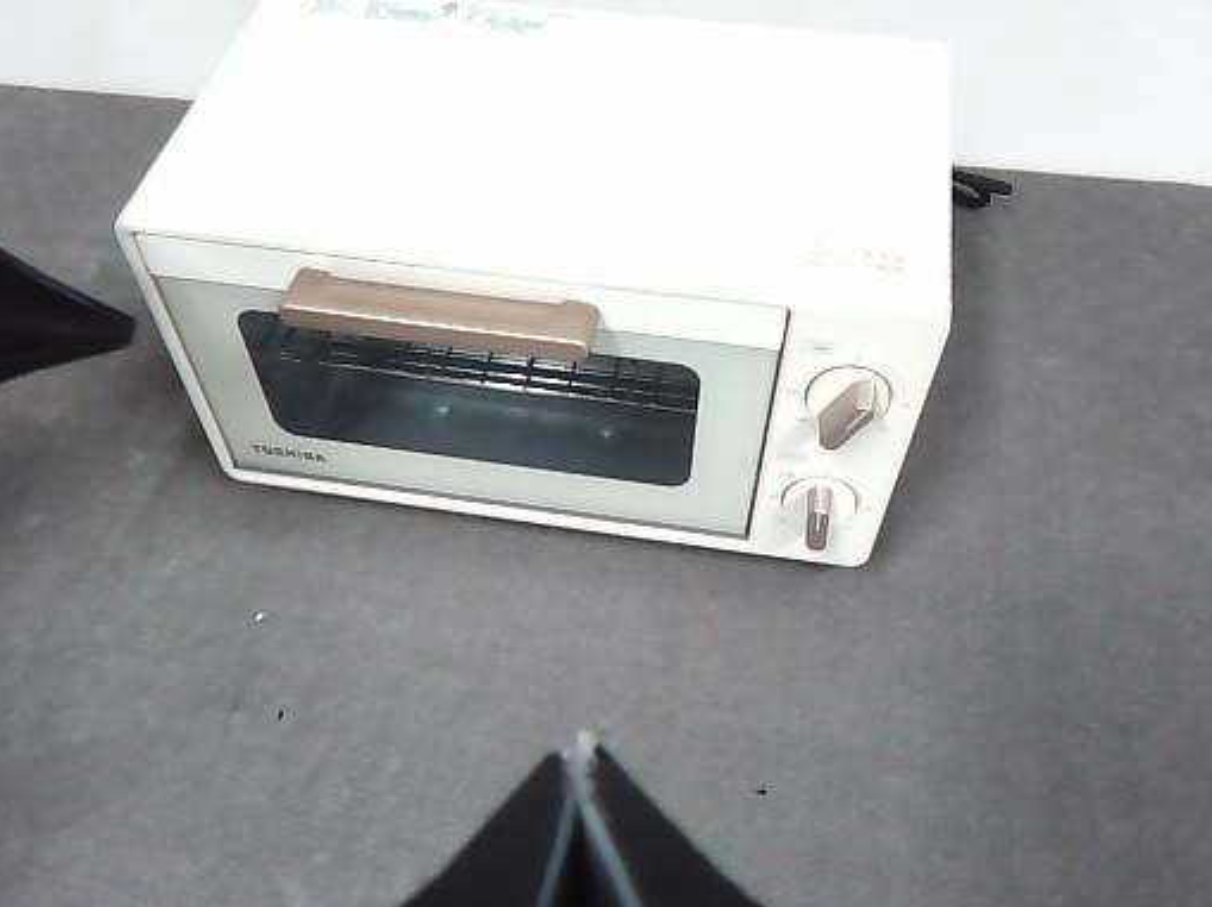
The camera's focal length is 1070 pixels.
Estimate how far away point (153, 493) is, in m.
0.632
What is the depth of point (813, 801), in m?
0.531
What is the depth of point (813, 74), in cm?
52.3
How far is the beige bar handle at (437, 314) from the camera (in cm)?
45.3
